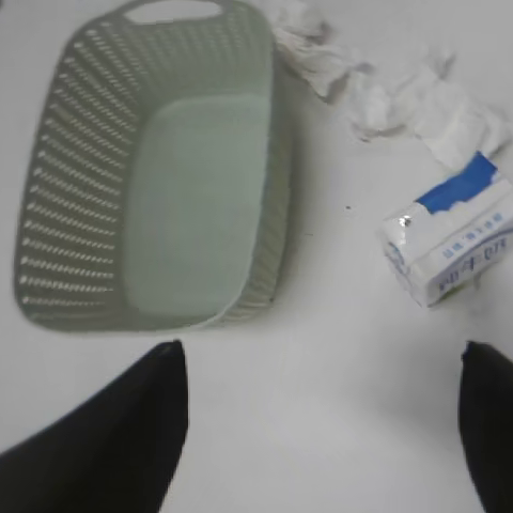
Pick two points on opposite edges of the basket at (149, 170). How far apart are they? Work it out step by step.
Real size ≈ 16.4 cm
Opposite edges: (30, 165), (289, 165)
Apparent size = 289 − 30 = 259 px
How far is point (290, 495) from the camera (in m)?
0.332
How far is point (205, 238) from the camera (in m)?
0.390
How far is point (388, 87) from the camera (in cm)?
37.8
